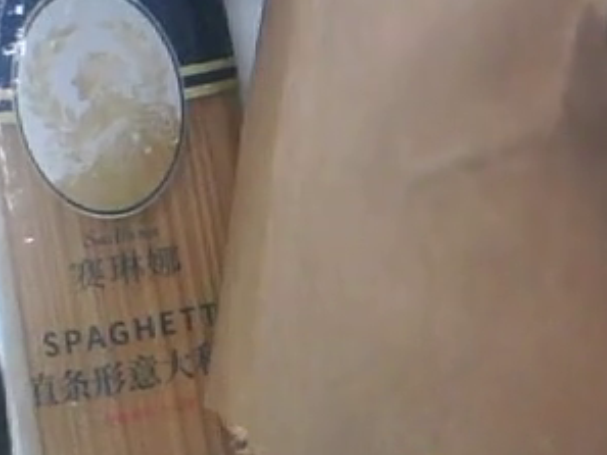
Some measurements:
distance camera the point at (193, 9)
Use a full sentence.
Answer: The camera depth at the point at (193, 9) is 34.2cm.
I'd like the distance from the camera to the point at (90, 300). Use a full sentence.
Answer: The camera depth at the point at (90, 300) is 33.3cm.
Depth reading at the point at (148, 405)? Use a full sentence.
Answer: The range from the camera to the point at (148, 405) is 33.2cm.
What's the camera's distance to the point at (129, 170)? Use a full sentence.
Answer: The estimated depth of the point at (129, 170) from the camera is 33.5cm.
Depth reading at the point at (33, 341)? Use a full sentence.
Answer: The depth of the point at (33, 341) is 33.6cm.
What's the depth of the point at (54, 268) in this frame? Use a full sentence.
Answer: The camera sees the point at (54, 268) at a depth of 33.4cm.
